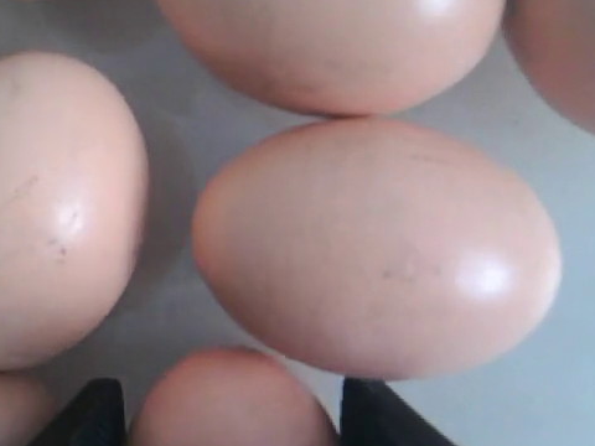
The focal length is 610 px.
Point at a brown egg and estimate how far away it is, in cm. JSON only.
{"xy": [370, 245], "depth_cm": 8.7}
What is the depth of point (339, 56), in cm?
8.7
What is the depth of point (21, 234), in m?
0.095
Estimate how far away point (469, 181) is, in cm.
9.0
